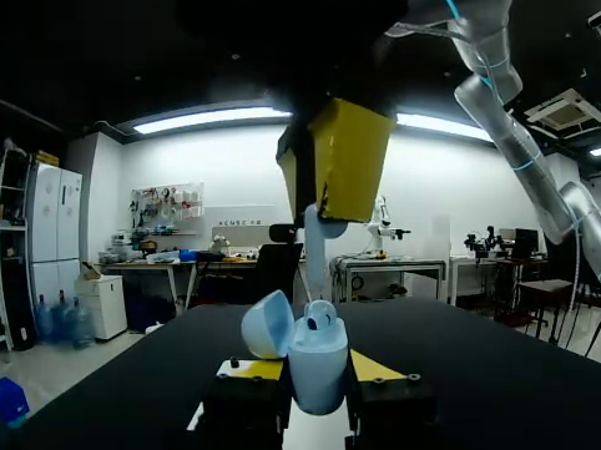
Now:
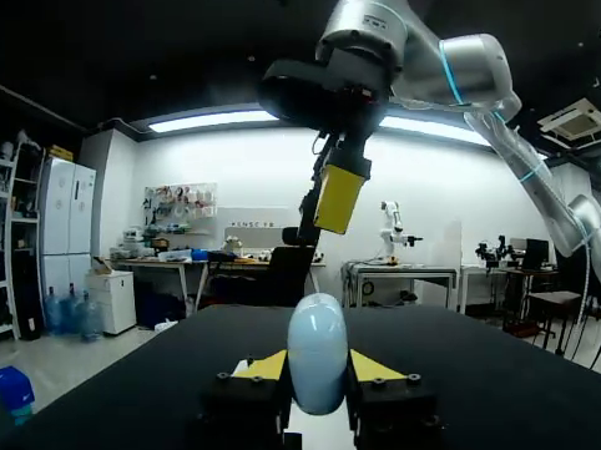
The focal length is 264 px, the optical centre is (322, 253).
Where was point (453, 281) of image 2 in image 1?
[442, 272]
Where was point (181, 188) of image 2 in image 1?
[167, 189]
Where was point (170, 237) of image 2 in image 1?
[158, 239]
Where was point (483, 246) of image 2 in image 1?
[471, 237]
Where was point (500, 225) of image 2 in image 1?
[489, 215]
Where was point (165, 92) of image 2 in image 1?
[149, 93]
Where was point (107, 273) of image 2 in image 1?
[96, 278]
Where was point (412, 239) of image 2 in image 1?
[400, 233]
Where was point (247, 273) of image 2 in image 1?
[235, 272]
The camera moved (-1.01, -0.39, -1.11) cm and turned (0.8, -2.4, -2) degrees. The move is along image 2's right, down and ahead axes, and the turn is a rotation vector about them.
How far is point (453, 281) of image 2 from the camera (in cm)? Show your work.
Same point in image 1: (442, 272)
Lens distortion: too large to triangulate
Estimated depth ≈ 235.9 cm
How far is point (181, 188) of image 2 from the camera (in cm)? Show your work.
Same point in image 1: (167, 189)
Lens distortion: too large to triangulate
Estimated depth ≈ 302.0 cm
